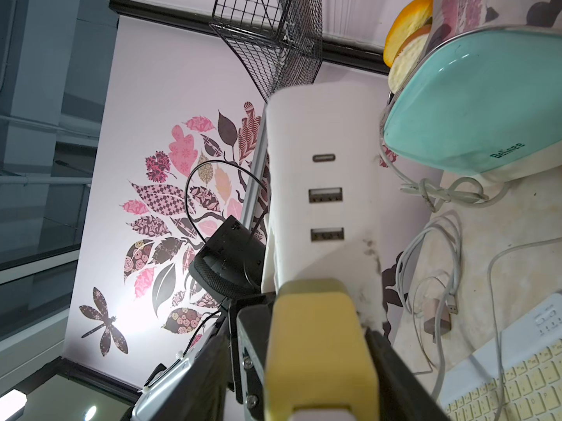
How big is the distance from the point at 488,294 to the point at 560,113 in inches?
9.25

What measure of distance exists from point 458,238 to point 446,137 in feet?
0.748

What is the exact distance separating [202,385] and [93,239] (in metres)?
0.924

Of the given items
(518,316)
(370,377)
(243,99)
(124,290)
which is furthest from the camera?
(124,290)

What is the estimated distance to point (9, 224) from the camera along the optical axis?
6.145 ft

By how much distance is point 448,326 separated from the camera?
42.5cm

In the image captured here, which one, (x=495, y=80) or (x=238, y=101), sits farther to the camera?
(x=238, y=101)

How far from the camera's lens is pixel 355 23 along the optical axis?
0.544 meters

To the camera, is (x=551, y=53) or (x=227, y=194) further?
(x=227, y=194)

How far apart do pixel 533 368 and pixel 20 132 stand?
258.0 centimetres

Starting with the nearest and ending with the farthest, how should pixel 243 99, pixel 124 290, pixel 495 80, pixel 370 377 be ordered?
pixel 370 377
pixel 495 80
pixel 243 99
pixel 124 290

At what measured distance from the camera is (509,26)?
18.5cm

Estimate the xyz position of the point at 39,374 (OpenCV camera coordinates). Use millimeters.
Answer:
(-688, 439, 805)

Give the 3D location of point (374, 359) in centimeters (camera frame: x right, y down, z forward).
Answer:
(3.1, 4.5, 8.6)

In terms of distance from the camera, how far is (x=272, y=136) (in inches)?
4.25

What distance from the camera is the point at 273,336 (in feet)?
0.253

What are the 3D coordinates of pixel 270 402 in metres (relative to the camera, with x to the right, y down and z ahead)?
(-0.002, 0.044, 0.067)

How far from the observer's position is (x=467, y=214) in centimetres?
44.7

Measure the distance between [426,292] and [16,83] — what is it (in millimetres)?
2469

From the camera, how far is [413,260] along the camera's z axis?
65.4 cm

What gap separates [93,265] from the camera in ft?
2.723

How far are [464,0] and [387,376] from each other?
290 millimetres
